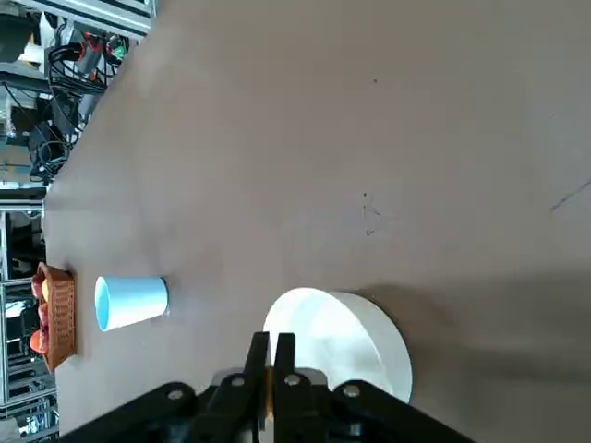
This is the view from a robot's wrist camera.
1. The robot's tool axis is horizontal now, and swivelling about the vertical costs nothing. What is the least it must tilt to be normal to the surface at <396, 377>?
15 degrees
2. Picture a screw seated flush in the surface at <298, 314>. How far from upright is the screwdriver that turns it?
68 degrees
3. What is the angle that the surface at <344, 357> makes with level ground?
2 degrees
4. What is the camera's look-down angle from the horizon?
43 degrees
